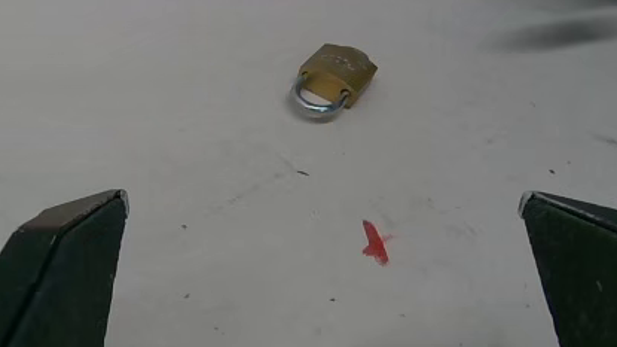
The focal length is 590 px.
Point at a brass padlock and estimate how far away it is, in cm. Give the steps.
Pixel: (338, 75)
Edge pixels: (310, 58), (354, 102)
Size in the image = sqrt((354 - 310)**2 + (102 - 58)**2) = 62 px
True size ~ 2.3 cm
Distance from the camera = focal length * true size / size in the image = 590 * 2.3 / 62 = 21.9 cm
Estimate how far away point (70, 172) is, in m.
0.175
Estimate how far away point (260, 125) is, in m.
0.201
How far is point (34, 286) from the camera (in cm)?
6.7
